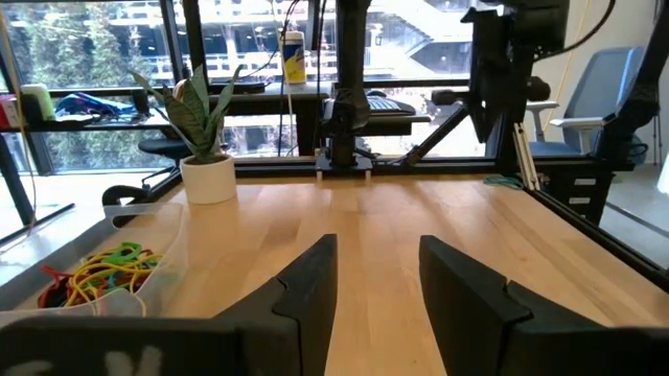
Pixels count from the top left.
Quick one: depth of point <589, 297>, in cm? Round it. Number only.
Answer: 36
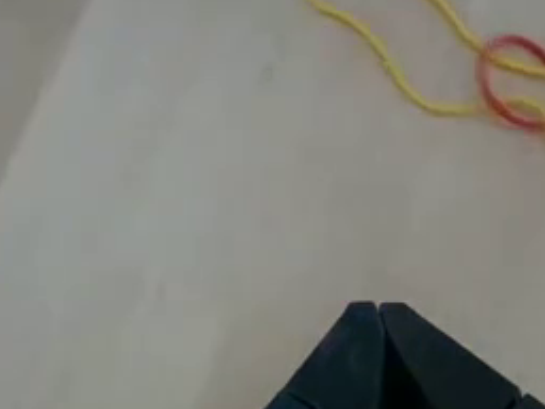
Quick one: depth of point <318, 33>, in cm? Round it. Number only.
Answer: 27
